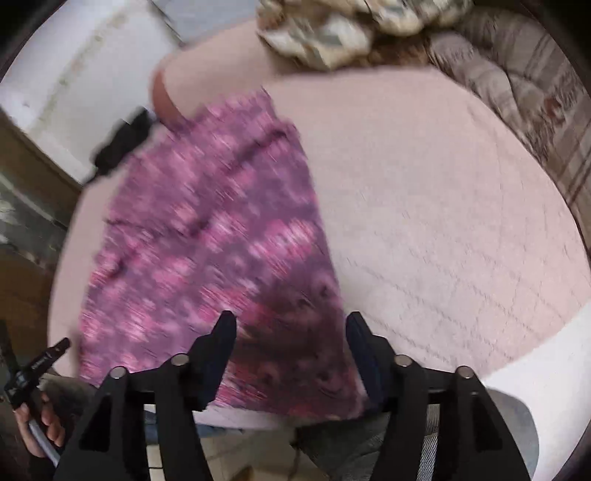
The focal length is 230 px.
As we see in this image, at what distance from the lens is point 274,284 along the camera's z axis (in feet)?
0.595

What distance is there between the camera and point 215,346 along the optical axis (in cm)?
8.4

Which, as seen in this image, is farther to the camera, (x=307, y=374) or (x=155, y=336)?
(x=155, y=336)

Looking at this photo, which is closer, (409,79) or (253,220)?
(253,220)

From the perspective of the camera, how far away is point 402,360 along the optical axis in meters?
0.073

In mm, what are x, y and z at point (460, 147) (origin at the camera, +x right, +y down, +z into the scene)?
(202, -130, 193)

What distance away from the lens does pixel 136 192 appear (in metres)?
0.387

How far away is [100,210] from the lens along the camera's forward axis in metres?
0.477

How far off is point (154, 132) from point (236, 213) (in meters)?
0.614

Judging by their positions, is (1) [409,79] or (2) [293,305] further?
(1) [409,79]

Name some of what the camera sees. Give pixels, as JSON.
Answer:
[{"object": "striped blanket", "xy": [536, 93]}]

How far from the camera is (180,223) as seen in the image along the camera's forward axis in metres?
0.291

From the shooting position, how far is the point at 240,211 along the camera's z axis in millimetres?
255

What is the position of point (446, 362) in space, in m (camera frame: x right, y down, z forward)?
(0.117, 0.079, 0.129)

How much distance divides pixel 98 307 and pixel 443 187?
1.608 ft

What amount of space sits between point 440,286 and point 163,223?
14.05 inches

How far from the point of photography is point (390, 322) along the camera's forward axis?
15.8 cm

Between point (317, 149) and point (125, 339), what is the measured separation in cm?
35.9
